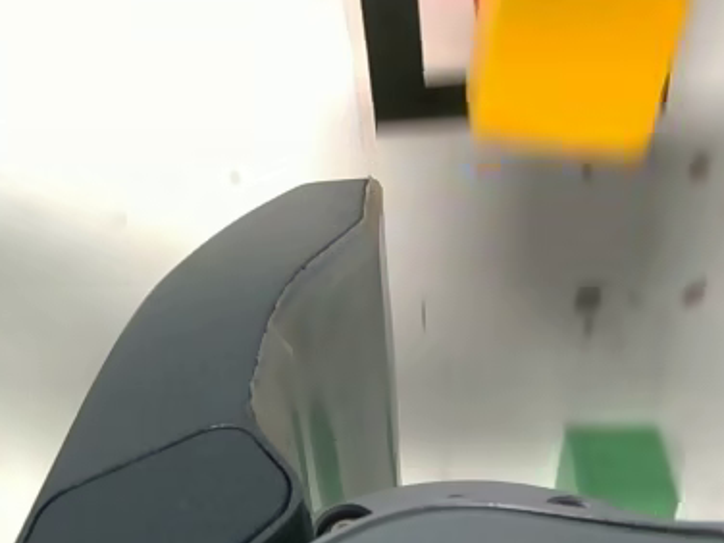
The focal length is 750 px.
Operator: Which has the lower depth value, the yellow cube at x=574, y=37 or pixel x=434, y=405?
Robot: The yellow cube at x=574, y=37
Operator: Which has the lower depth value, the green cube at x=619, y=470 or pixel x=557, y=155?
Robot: Pixel x=557, y=155
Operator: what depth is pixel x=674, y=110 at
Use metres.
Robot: 0.247 m
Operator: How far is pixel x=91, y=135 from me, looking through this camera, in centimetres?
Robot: 26.8 cm
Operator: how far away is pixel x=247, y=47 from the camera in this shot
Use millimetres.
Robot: 246 mm
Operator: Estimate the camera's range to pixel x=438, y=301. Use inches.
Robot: 11.8 in
